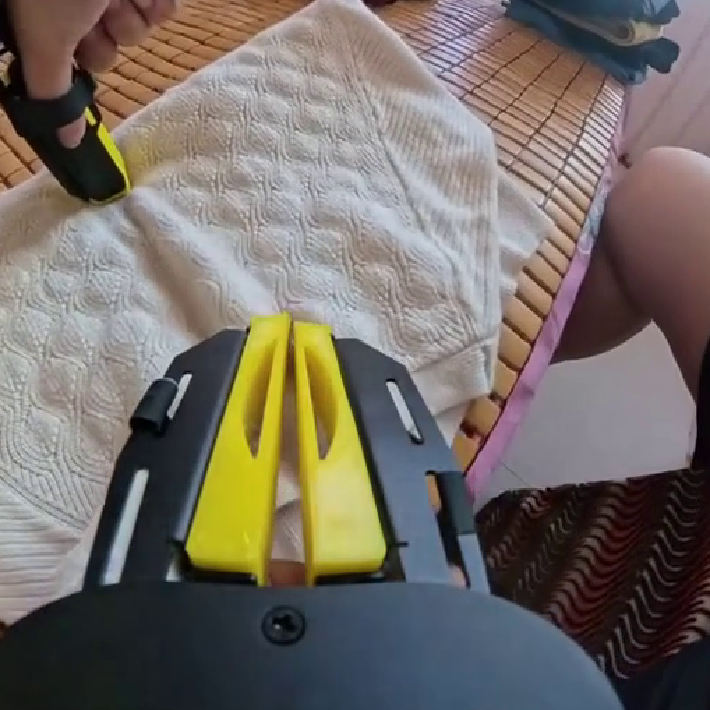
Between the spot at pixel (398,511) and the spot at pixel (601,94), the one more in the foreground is the spot at pixel (398,511).
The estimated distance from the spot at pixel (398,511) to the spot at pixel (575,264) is 12 inches.
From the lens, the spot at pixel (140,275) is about 8 inches away.
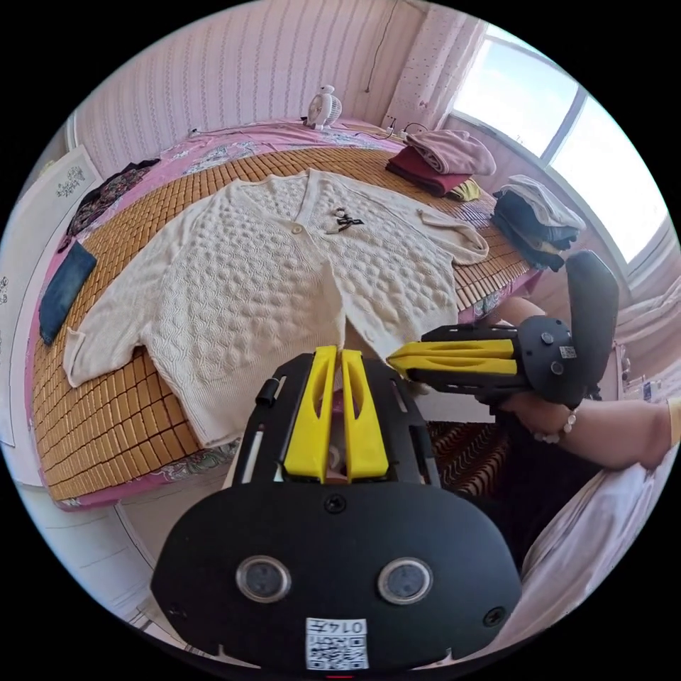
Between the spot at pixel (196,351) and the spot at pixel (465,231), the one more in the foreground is the spot at pixel (196,351).
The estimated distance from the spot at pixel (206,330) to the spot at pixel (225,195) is 16 inches.
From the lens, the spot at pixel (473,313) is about 16 inches away.
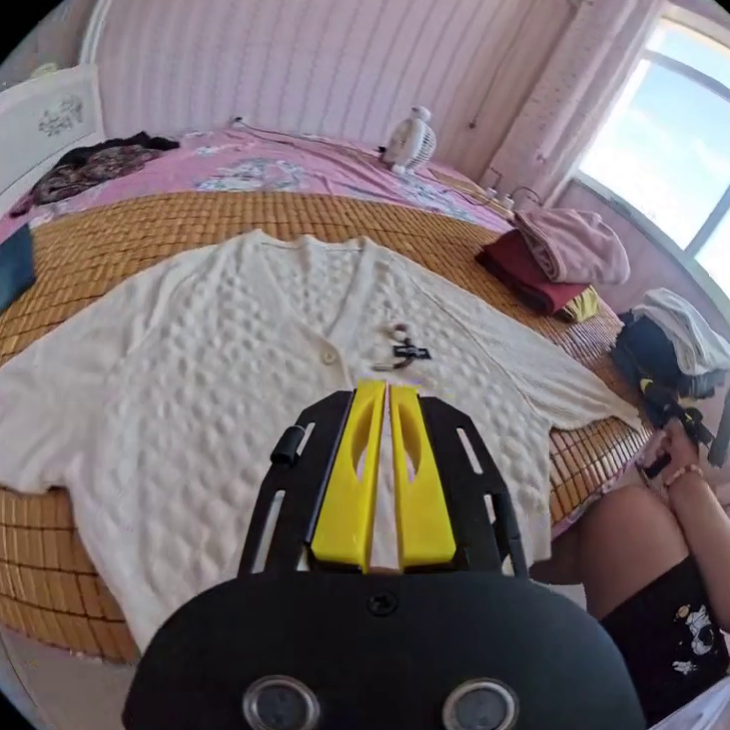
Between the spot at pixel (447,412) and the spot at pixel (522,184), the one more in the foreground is the spot at pixel (447,412).
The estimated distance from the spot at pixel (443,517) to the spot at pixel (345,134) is 82 inches.
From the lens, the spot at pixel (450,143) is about 65 inches away.
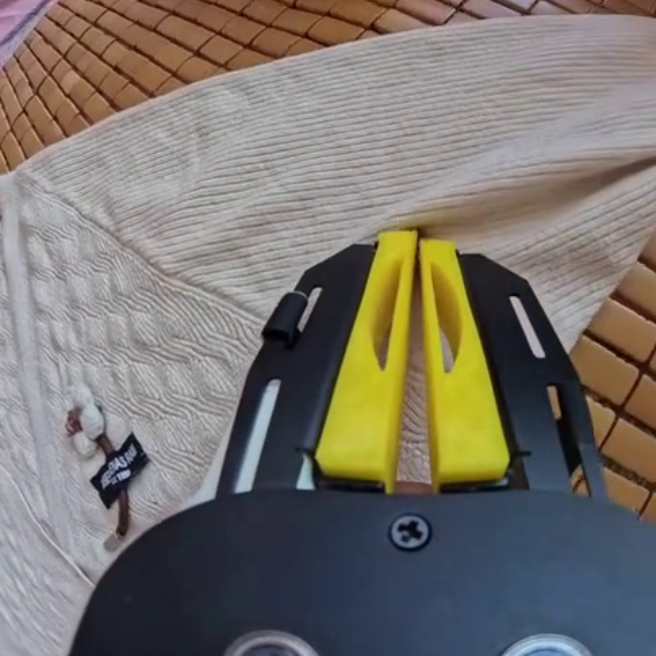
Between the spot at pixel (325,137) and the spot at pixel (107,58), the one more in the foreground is the spot at pixel (325,137).
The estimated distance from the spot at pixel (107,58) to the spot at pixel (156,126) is 6 inches.
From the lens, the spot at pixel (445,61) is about 8 inches away.
